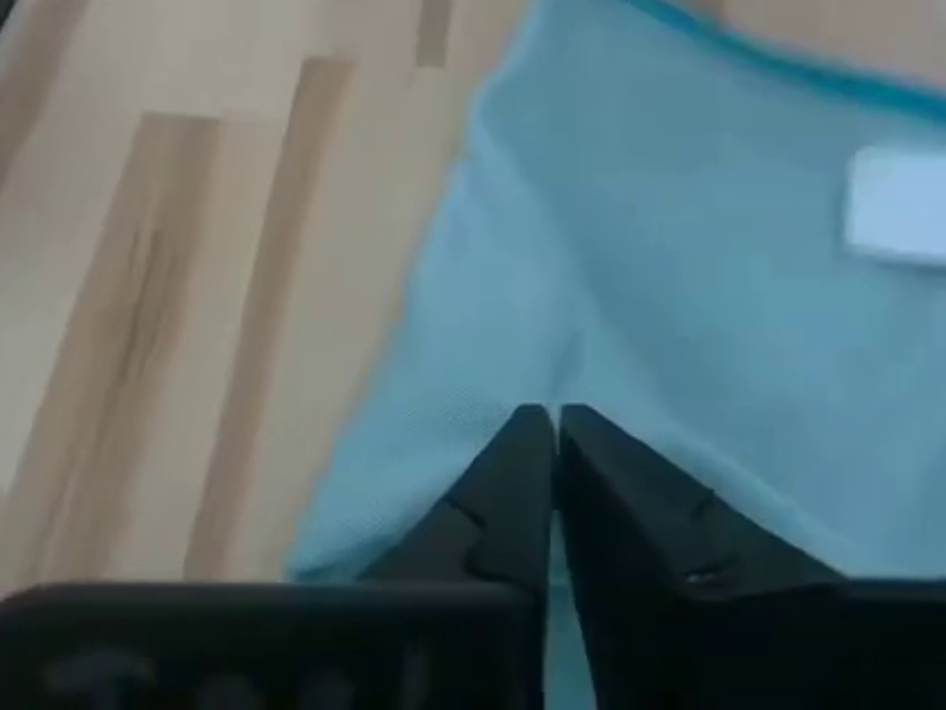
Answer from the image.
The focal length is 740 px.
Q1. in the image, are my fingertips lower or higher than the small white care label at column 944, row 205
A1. Lower.

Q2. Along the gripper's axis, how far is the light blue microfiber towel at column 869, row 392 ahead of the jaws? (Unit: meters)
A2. 0.066 m.

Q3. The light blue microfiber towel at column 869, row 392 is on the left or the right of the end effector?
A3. Right.

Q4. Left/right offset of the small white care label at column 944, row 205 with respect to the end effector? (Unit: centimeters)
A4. 12.0 cm to the right.

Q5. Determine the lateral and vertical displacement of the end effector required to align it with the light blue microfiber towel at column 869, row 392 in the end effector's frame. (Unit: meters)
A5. 0.085 m to the right / 0.028 m down.

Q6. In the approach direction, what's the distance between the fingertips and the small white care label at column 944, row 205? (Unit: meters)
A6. 0.109 m.

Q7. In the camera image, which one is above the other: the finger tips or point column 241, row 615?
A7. The finger tips.

